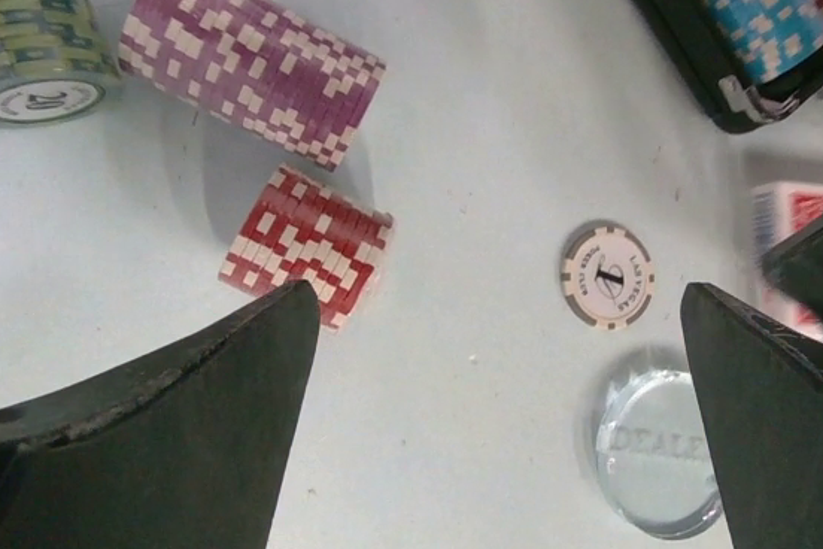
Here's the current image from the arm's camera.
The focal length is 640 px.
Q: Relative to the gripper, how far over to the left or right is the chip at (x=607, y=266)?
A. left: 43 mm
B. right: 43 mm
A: B
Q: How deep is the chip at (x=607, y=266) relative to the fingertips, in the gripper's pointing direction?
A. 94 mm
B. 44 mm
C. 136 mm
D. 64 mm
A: D
